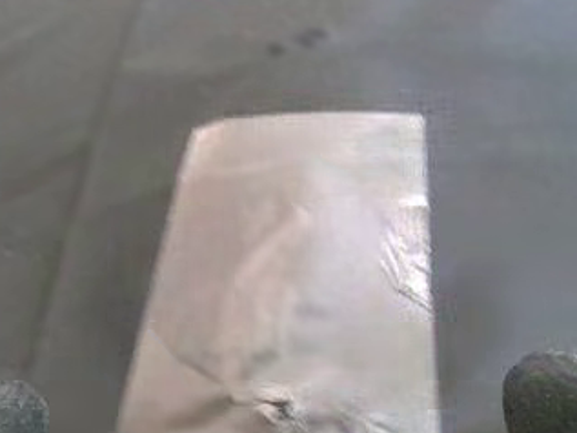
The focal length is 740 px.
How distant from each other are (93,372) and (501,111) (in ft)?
0.358

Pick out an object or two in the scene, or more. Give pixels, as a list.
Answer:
- clear plastic sheet (306, 295)

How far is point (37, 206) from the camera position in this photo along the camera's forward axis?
21.2 centimetres

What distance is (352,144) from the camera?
0.591 feet

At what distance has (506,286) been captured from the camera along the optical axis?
13.9 centimetres

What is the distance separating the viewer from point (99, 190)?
20.5 cm

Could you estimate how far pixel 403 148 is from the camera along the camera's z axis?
175mm

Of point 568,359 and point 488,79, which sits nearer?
point 568,359

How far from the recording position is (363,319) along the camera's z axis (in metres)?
0.137

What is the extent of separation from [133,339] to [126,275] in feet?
0.080

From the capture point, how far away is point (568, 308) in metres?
0.134

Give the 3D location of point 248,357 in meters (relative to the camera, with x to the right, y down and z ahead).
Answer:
(-0.008, 0.026, 0.134)

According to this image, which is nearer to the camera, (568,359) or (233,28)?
(568,359)

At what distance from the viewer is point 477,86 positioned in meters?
0.187

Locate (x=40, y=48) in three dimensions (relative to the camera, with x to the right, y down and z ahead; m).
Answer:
(-0.097, -0.065, 0.288)

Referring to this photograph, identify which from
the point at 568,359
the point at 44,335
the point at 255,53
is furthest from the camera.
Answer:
the point at 255,53

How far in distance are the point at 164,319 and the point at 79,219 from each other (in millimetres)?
61

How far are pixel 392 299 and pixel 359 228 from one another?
0.071ft
